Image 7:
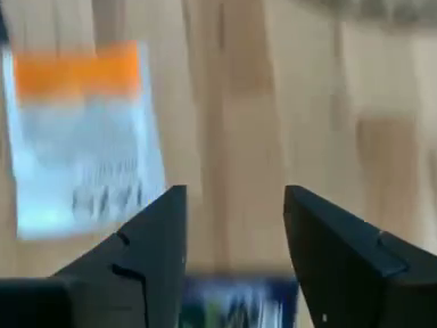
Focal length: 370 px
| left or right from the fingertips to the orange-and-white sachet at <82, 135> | left |
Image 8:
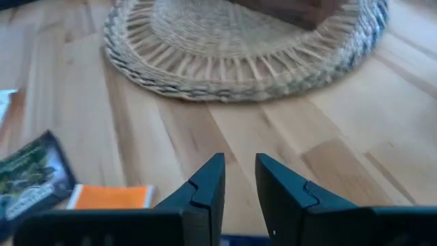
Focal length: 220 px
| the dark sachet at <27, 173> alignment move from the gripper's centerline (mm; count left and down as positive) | (175, 49) |
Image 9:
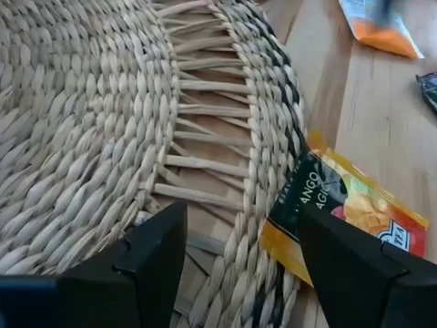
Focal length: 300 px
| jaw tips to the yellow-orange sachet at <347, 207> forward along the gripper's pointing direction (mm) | 20 |
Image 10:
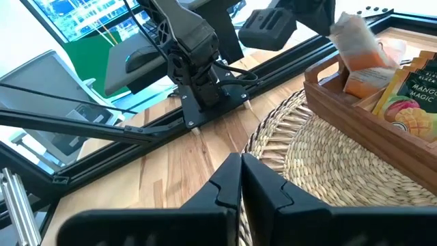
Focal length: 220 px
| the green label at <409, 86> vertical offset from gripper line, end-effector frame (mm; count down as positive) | -12 |
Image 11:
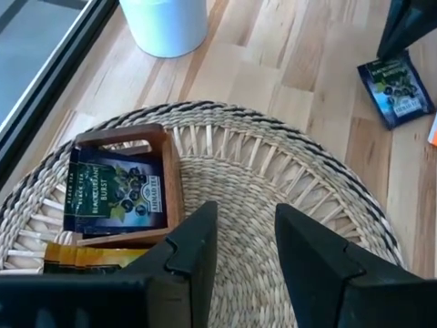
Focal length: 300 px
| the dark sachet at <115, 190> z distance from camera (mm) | 230 |
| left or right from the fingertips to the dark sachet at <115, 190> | left |
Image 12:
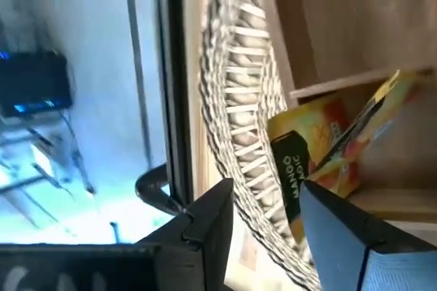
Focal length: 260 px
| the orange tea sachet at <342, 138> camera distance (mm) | 125 |
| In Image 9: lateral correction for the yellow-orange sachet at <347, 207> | right |
